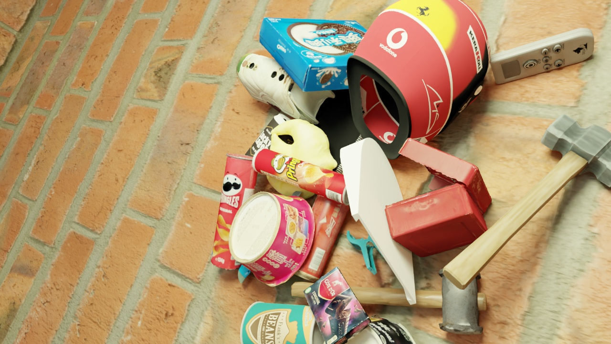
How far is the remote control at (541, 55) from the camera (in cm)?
72.9
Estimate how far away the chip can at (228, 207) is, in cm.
91.3
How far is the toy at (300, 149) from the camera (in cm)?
89.5
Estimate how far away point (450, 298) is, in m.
0.700
